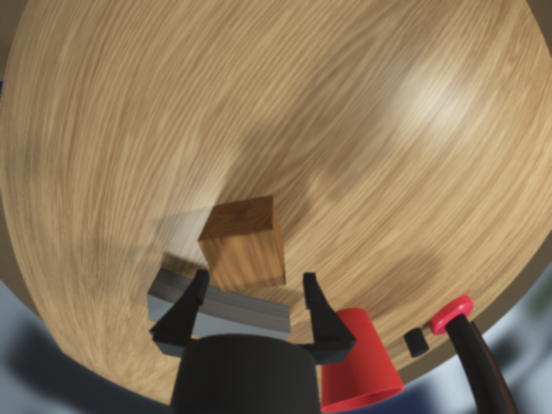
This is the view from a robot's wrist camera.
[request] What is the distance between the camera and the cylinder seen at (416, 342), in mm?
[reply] 256 millimeters.
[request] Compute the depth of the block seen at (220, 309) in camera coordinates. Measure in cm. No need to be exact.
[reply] 19 centimeters.
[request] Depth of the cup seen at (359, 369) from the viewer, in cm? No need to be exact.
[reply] 16 centimeters.
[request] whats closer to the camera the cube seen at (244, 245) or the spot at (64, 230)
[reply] The cube seen at (244, 245).
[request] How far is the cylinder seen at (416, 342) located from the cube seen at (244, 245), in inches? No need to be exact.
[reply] 13 inches.
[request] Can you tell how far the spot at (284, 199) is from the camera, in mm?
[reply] 165 millimeters.
